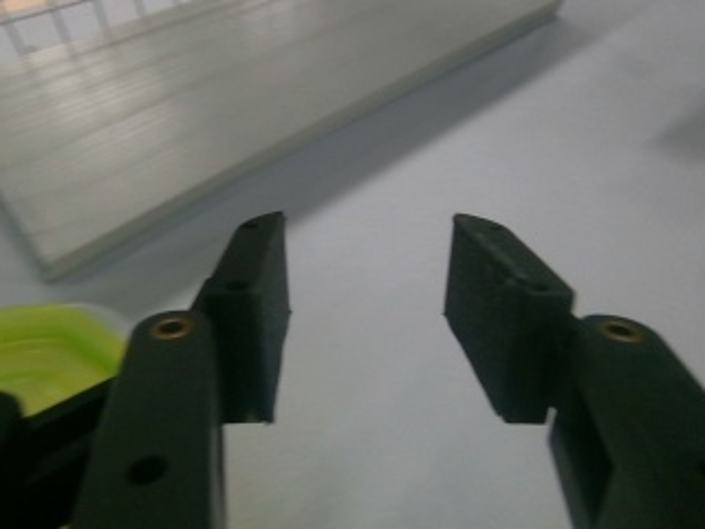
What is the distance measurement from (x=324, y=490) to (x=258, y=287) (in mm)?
110

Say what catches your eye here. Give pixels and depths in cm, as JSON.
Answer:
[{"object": "lime-green plate", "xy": [3, 349], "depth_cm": 17.5}]

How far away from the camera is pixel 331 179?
251 millimetres

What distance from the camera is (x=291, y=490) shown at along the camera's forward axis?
16.3cm

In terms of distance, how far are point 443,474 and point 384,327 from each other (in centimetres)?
6.1

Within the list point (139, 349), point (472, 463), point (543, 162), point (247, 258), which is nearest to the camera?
point (139, 349)

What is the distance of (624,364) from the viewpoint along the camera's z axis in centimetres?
6.9

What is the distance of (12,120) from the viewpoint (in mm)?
237

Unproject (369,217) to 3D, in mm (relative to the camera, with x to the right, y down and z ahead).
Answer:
(8, -24, 239)

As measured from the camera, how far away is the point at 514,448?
0.179 m

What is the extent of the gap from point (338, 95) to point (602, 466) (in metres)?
0.244

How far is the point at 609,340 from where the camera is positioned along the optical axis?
0.242 feet

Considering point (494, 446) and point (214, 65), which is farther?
point (214, 65)

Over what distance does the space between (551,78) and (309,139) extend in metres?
0.181

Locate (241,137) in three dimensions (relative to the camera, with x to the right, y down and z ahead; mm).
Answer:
(-57, -65, 243)

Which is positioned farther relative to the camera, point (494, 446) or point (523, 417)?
point (494, 446)

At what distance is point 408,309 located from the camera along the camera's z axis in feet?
0.689

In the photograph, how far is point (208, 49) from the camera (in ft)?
0.941
